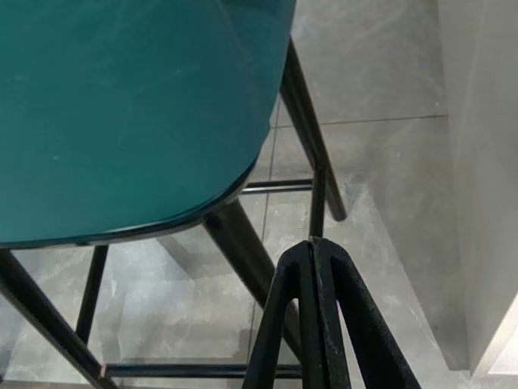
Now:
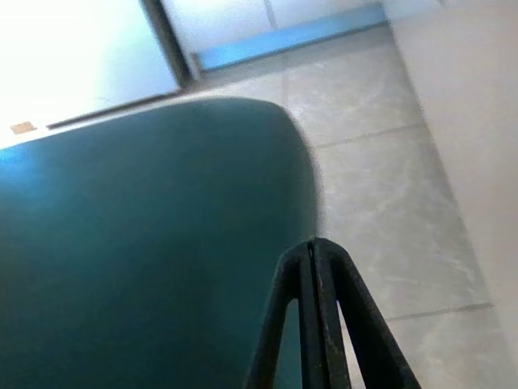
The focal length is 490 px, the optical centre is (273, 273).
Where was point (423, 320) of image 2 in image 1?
[392, 123]
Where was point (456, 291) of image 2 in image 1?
[424, 103]
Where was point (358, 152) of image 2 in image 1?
out of view
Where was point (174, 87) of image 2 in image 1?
out of view
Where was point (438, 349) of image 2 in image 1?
[399, 146]
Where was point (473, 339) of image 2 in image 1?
[429, 141]
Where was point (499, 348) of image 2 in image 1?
[447, 149]
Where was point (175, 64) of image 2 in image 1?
out of view
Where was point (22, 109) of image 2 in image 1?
out of view
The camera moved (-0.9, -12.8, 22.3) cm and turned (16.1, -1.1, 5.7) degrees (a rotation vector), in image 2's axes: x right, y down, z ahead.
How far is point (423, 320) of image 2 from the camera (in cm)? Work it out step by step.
Match in image 1: (392, 123)
Lens distortion: small
With the camera's turn undone = (392, 123) rotated by (-16.1, 1.1, -5.7) degrees = (388, 254)
Parallax in y = 254 − 320 = -66 px
Pixels from centre = 254 − 273 = -19 px
Depth = (focal length × move down − pixels from centre × move ahead) ÷ parallax = (490 × (-12.8) − (-19) × 22.3) ÷ (-66) = (-6272 − (-423.7)) ÷ (-66) = -5848.3 ÷ (-66) = 88.6 cm
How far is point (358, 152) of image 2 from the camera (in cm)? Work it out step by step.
Match in image 1: out of view, so can't triangulate
Depth by eye ≈ 126.0 cm
